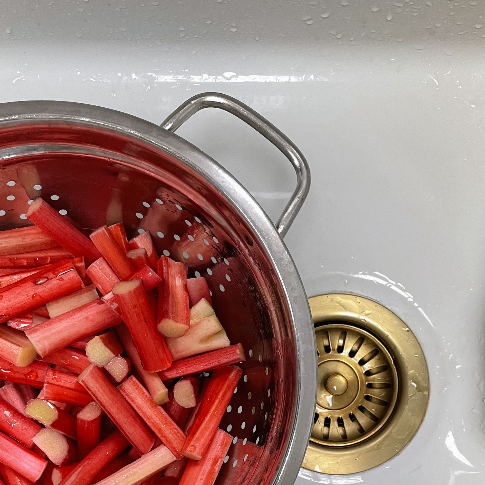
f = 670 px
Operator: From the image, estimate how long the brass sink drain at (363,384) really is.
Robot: ~11.3 cm.
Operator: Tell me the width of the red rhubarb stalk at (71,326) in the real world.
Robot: ~1.8 cm.
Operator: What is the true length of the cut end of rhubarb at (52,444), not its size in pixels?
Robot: ~2.3 cm.
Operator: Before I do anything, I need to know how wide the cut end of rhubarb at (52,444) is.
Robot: ~1.6 cm.
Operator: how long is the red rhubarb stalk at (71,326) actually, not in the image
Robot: ~5.3 cm.
